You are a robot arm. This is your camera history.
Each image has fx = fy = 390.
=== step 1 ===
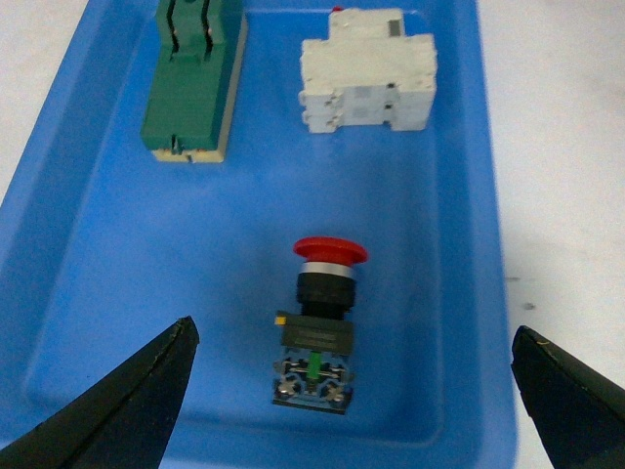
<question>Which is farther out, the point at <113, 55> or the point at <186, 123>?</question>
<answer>point at <113, 55></answer>
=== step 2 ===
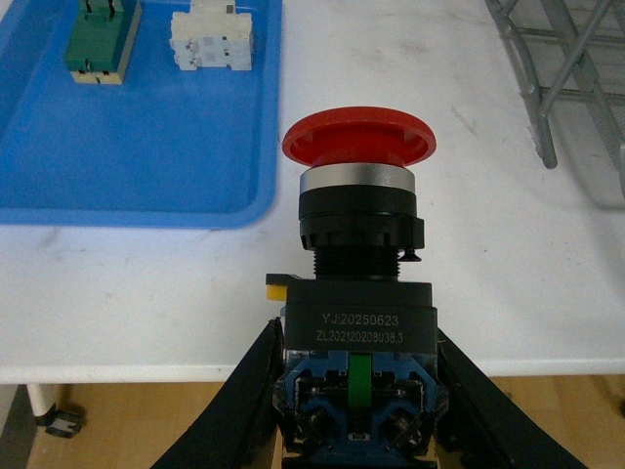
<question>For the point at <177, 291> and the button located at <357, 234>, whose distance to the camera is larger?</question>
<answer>point at <177, 291></answer>
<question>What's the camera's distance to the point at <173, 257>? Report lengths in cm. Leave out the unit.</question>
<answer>31.0</answer>
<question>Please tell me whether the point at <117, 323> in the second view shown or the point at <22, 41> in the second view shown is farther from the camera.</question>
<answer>point at <22, 41> in the second view shown</answer>
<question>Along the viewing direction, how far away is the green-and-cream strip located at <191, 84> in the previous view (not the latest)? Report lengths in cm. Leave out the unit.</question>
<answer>23.4</answer>
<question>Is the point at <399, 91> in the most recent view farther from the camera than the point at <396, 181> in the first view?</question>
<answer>yes</answer>
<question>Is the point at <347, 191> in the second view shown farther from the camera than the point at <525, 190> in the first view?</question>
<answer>no</answer>
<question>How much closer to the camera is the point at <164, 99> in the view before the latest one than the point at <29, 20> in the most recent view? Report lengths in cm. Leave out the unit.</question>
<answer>15.4</answer>
